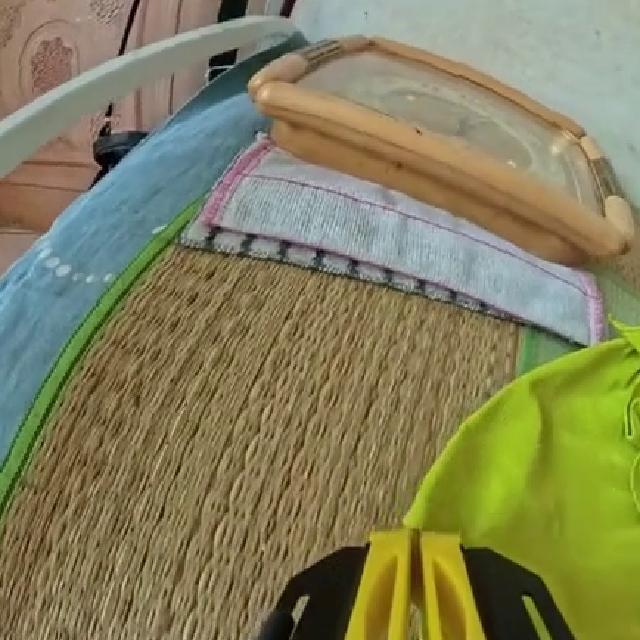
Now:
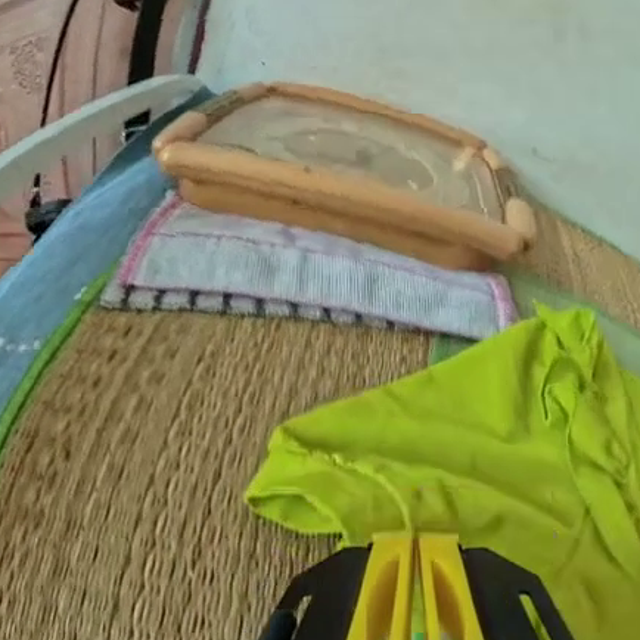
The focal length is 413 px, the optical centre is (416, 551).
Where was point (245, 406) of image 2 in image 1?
[333, 373]
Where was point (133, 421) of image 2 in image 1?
[212, 373]
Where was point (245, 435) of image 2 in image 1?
[331, 405]
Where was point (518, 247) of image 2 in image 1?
[618, 247]
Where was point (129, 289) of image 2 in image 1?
[214, 230]
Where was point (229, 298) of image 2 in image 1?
[322, 255]
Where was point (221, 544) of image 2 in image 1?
[298, 519]
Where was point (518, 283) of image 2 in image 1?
[605, 283]
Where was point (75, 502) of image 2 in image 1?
[143, 453]
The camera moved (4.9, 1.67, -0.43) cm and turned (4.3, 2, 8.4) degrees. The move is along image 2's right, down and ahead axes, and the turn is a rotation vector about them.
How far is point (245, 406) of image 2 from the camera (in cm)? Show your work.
Same point in image 1: (333, 373)
Lens distortion: too large to triangulate
Depth ≈ 32.1 cm
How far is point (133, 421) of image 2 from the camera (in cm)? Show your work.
Same point in image 1: (212, 373)
Lens distortion: too large to triangulate
Depth ≈ 27.8 cm
